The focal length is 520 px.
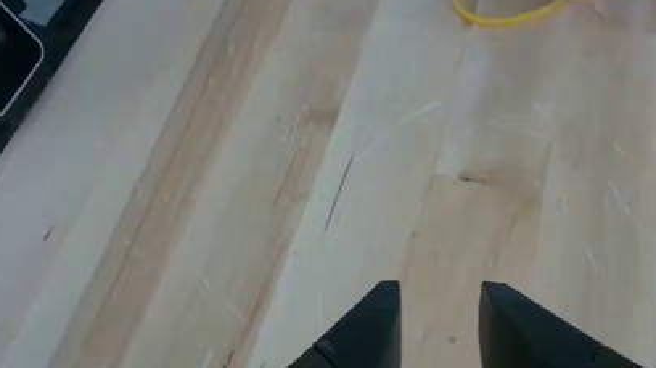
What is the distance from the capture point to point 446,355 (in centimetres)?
17.2

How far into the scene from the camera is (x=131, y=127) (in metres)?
0.245

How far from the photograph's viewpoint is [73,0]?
0.956 ft

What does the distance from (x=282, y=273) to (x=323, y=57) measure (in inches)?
4.14

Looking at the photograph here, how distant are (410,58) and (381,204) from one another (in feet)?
0.246

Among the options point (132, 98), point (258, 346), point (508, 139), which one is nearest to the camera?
point (258, 346)

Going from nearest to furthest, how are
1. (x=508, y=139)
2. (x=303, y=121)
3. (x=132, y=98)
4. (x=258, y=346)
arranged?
(x=258, y=346)
(x=508, y=139)
(x=303, y=121)
(x=132, y=98)

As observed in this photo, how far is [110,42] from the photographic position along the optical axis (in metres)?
0.274

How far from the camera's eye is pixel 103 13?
0.285 m

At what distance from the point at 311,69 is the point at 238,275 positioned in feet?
0.328

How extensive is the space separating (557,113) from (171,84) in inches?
6.77

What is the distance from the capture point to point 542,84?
0.219 metres

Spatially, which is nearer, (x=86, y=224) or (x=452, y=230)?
(x=452, y=230)

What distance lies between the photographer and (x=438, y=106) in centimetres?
22.3

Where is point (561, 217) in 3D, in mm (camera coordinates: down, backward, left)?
(12, -188, -88)

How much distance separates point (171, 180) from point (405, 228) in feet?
0.327

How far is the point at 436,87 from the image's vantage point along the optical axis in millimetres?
228

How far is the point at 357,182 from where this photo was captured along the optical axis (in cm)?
21.1

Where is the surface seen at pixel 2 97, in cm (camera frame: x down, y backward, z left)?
(-3.6, -24.3, 13.6)

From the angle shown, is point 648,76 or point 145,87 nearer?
point 648,76

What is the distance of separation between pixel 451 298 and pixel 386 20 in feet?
0.454

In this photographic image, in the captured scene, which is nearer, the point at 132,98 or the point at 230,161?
the point at 230,161

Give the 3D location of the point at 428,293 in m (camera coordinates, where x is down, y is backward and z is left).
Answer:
(0.039, -0.184, -0.036)
